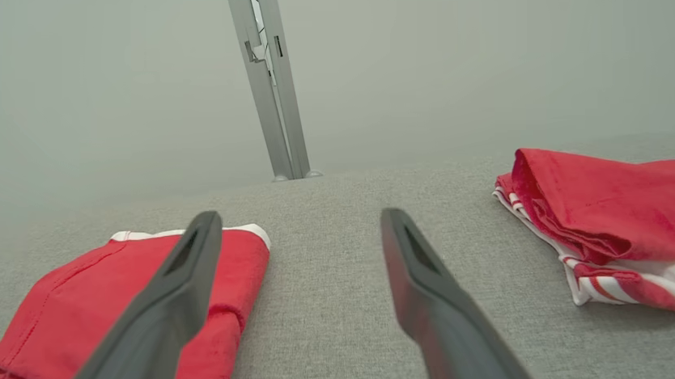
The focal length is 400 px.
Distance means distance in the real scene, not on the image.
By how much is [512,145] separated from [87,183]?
0.858 m

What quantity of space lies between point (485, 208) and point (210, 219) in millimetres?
302

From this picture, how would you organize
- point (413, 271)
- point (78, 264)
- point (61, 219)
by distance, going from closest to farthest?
point (413, 271)
point (78, 264)
point (61, 219)

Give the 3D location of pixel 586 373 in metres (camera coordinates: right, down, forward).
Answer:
(0.128, 0.095, 0.220)

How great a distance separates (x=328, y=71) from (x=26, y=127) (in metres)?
0.639

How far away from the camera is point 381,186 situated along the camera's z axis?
1.390ft

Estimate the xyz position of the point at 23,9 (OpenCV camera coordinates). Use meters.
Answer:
(-0.558, -0.325, 0.639)

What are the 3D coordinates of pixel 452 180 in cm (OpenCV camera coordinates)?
(11.3, -0.9, 41.5)

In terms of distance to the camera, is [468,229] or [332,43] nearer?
[468,229]

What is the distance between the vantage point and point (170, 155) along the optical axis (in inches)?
30.52

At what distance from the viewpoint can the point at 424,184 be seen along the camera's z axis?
413 mm

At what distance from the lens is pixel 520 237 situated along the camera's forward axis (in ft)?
1.041

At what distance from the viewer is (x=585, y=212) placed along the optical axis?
28.2 cm

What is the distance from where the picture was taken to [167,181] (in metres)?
0.804

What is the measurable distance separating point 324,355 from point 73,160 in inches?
31.32

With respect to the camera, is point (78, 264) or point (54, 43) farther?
point (54, 43)

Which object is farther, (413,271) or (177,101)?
(177,101)

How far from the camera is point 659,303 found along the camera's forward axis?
0.224 m

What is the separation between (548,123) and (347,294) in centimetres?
59.5

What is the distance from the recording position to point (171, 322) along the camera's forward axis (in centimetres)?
7.4

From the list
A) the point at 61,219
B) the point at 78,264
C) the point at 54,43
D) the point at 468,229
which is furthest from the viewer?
the point at 54,43

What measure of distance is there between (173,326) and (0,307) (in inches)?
14.82

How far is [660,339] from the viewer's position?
0.760ft
